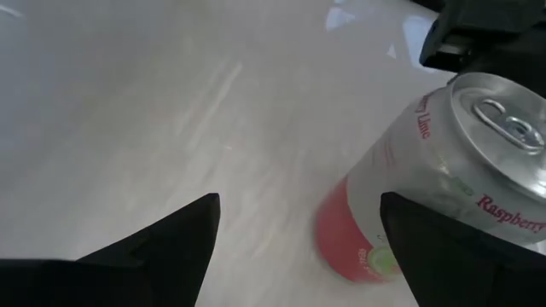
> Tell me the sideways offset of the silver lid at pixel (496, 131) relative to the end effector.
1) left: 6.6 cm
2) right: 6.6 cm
2) right: 6.6 cm
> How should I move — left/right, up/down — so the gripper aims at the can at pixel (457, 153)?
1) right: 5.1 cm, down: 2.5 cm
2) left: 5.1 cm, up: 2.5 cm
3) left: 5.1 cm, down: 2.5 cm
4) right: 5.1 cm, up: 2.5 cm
4) right: 5.1 cm, up: 2.5 cm
